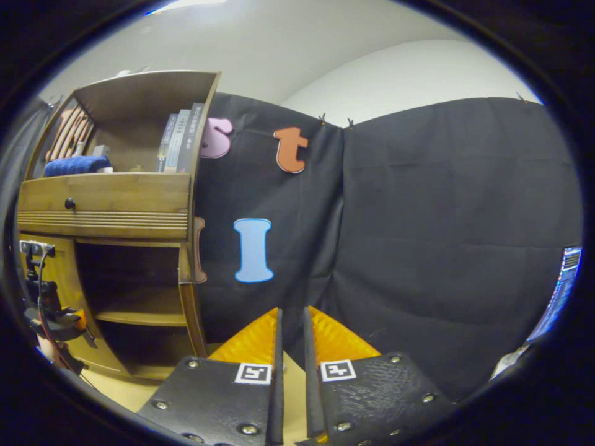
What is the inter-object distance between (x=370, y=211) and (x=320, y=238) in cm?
30.5

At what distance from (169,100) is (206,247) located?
2.239ft

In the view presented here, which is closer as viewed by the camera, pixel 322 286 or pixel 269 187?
pixel 269 187

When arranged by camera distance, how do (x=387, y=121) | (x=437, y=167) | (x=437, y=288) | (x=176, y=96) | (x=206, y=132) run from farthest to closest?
(x=387, y=121), (x=206, y=132), (x=437, y=167), (x=437, y=288), (x=176, y=96)

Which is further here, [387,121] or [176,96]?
[387,121]

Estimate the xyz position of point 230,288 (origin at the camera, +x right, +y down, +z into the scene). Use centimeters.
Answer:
(-29.1, 32.7, 78.7)

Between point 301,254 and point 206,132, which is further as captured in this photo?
point 301,254

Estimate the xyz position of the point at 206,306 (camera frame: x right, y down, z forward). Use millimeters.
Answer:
(-391, 408, 722)

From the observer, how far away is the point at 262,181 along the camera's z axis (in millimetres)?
876

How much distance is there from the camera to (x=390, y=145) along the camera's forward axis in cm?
84.1

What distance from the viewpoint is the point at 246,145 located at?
832 mm

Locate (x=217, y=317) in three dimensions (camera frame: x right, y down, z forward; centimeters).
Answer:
(-35.5, 48.0, 74.3)

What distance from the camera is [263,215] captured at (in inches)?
34.50

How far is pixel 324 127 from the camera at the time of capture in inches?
42.33

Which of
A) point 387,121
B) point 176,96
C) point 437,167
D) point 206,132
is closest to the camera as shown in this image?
point 176,96

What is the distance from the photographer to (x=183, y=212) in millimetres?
354

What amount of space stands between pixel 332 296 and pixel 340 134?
3.633ft

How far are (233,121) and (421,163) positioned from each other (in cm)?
87.6

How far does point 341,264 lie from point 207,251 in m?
0.664

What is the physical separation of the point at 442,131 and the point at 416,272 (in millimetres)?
690

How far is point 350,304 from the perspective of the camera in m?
0.904

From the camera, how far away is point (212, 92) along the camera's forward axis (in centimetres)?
40.2

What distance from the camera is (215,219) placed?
0.765m
